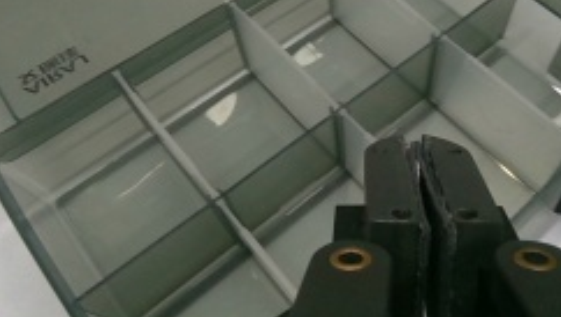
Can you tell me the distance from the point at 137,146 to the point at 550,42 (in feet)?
0.57

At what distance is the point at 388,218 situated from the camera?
0.253 feet

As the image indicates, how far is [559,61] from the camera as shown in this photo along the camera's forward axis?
0.632 feet

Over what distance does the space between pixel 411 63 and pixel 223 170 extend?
84 mm

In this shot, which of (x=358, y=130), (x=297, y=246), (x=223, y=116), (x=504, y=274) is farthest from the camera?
(x=223, y=116)

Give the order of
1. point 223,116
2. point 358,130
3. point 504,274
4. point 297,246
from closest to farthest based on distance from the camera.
point 504,274
point 358,130
point 297,246
point 223,116

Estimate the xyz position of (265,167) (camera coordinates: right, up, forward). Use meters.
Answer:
(-0.004, -0.003, 0.159)

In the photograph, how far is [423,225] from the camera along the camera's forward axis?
0.08 meters

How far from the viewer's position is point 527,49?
8.11 inches

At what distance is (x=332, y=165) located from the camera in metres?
0.20

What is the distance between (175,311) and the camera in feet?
0.59

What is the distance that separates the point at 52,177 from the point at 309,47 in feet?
0.38

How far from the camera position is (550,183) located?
5.59 inches

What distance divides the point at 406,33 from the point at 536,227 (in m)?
0.09

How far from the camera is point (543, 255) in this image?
6.7cm

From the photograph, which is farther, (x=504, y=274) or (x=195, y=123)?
(x=195, y=123)

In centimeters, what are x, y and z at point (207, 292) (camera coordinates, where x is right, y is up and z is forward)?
(-2.5, -4.7, 18.2)

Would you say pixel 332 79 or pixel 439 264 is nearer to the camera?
pixel 439 264

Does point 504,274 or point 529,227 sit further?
point 529,227

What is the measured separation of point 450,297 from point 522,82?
0.535ft

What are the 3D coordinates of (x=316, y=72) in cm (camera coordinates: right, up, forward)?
(1.6, 3.8, 22.1)

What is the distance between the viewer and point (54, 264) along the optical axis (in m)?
0.15

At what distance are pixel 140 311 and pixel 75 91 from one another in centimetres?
7.7
